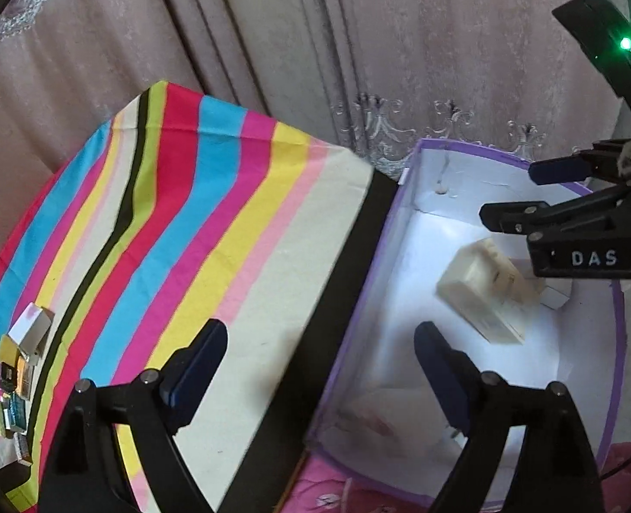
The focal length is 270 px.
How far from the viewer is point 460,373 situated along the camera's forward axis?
7.4 centimetres

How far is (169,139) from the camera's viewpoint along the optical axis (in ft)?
1.00

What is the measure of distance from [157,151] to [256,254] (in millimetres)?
236

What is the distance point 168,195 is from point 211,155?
0.09 meters

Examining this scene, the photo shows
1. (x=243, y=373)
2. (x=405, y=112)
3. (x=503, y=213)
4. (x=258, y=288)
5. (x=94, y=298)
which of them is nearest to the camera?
(x=503, y=213)

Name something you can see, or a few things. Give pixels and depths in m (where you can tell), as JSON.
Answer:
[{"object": "carton floor", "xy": [426, 248]}, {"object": "striped cloth", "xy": [179, 222], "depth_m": 0.301}]

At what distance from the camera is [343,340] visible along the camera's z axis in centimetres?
17.6

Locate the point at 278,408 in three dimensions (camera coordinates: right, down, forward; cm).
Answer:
(-2.5, 10.1, 15.7)

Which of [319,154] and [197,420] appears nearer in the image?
[197,420]

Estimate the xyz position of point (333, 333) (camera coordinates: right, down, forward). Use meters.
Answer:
(0.013, 0.054, 0.181)

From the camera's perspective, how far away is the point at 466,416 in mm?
61

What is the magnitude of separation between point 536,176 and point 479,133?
26.26 inches

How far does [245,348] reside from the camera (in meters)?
0.19

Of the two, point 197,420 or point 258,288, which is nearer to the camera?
point 197,420

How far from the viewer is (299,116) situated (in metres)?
0.78

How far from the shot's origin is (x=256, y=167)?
31.7 centimetres

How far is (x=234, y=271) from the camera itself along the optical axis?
0.23 metres

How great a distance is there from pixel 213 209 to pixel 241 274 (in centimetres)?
11.3
